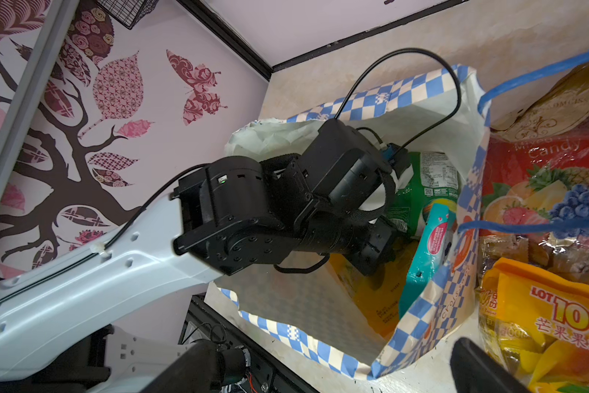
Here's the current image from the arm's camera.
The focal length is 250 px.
**How much approach distance remains between the fingertips and the large yellow packet located at 576,340?
1: 2.9 in
2: 4.4 in**
1

**Is the large yellow packet located at 576,340 right of the gripper or left of it?
1: right
2: left**
1

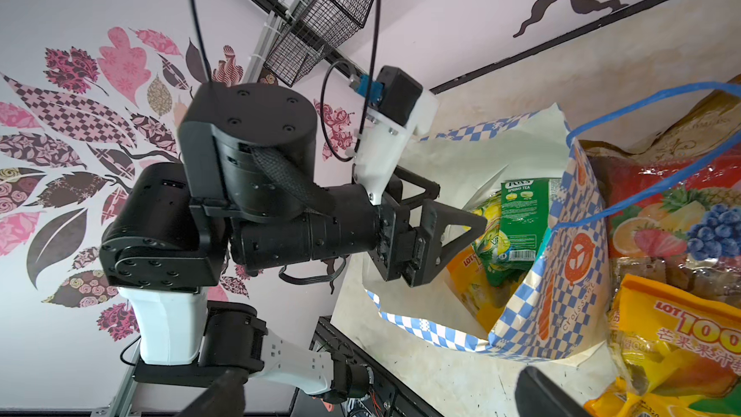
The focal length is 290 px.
**How much approach distance remains between the fingertips and the large yellow packet located at 705,358?
1: 6.4 in
2: 3.9 in
3: 1.4 in
4: 2.4 in**
2

**Is the large yellow packet located at 705,358 right of the gripper or left of it?
1: left
2: right**
2

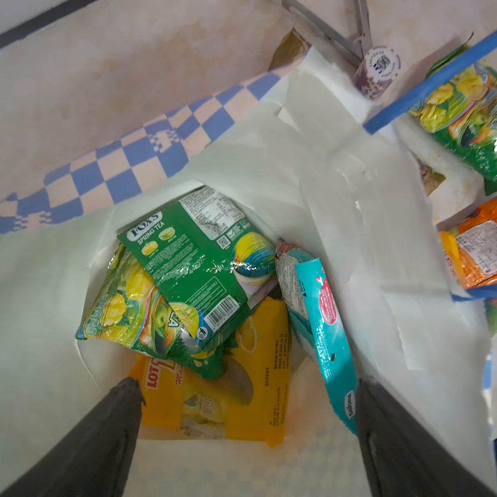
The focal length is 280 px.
**How much approach distance remains between the fingertips and the orange-yellow packet located at 235,408?
1: 6.5 in
2: 13.4 in
3: 9.3 in
4: 4.5 in**
4

**Is the green packet located at 208,259 right of the gripper or left of it?
1: left
2: right**
1

